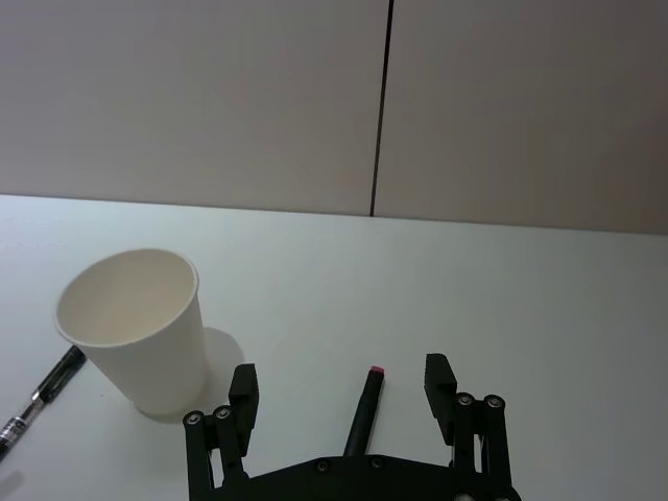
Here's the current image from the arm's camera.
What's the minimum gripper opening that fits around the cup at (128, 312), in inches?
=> 3.5 inches
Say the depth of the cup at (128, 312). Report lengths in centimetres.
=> 31.2 centimetres
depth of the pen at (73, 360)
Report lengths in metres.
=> 0.376 metres
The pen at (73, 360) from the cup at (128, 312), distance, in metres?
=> 0.119 metres
